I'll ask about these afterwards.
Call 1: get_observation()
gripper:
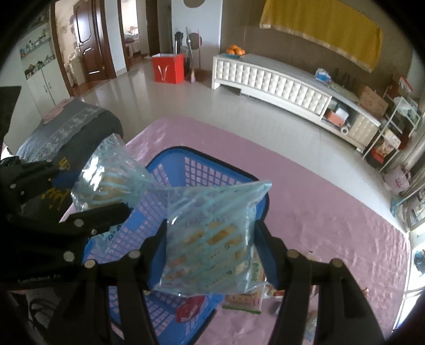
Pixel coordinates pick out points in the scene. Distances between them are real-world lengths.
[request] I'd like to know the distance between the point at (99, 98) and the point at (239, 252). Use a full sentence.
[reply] The point at (239, 252) lies at a distance from the point at (99, 98) of about 239.2 cm.
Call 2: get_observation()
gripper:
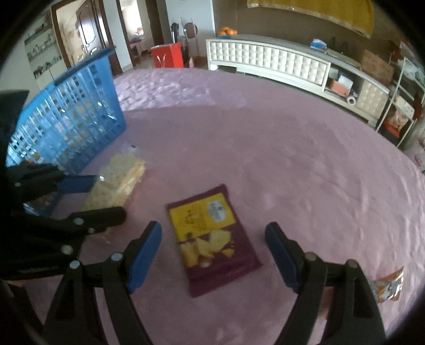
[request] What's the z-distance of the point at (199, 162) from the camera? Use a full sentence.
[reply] The camera sees the point at (199, 162) at a depth of 17.4 cm.
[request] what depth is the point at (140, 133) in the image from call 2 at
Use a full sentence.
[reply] The distance between the lens and the point at (140, 133) in the image from call 2 is 21.5 cm.
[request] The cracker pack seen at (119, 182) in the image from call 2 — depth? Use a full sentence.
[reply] The cracker pack seen at (119, 182) in the image from call 2 has a depth from the camera of 13.8 cm.
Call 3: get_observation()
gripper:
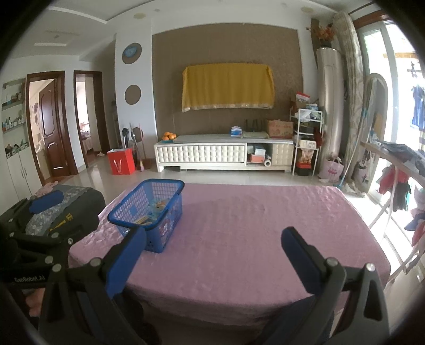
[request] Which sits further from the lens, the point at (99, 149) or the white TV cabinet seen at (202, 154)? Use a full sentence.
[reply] Of the white TV cabinet seen at (202, 154) and the point at (99, 149), the more distant from the viewpoint is the point at (99, 149).
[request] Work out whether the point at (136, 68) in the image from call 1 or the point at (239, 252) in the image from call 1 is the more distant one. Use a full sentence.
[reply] Of the point at (136, 68) in the image from call 1 and the point at (239, 252) in the image from call 1, the one farther from the camera is the point at (136, 68) in the image from call 1.
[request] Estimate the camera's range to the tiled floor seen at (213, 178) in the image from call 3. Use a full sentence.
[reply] The tiled floor seen at (213, 178) in the image from call 3 appears at a camera distance of 180.3 cm.
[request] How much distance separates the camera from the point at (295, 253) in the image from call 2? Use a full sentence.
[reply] The depth at the point at (295, 253) in the image from call 2 is 7.4 cm.
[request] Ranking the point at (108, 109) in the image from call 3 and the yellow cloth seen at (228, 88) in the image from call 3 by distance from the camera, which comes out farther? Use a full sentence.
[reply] Of the point at (108, 109) in the image from call 3 and the yellow cloth seen at (228, 88) in the image from call 3, the camera is farther from the point at (108, 109) in the image from call 3.
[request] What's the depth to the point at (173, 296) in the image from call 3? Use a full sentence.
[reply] The point at (173, 296) in the image from call 3 has a depth from the camera of 29.9 cm.
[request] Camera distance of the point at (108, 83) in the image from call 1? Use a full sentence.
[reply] The picture puts the point at (108, 83) in the image from call 1 at a depth of 185.9 cm.
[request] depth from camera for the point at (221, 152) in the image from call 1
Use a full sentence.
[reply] The distance from the camera to the point at (221, 152) in the image from call 1 is 40.7 cm.
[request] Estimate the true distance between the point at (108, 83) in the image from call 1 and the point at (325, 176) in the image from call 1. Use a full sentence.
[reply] The actual distance between the point at (108, 83) in the image from call 1 and the point at (325, 176) in the image from call 1 is close to 305.8 cm.
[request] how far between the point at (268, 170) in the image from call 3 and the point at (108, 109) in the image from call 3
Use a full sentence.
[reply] As the crow flies, the point at (268, 170) in the image from call 3 to the point at (108, 109) in the image from call 3 is 332.4 cm.
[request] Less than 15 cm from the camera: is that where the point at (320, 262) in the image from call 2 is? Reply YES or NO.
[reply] YES.
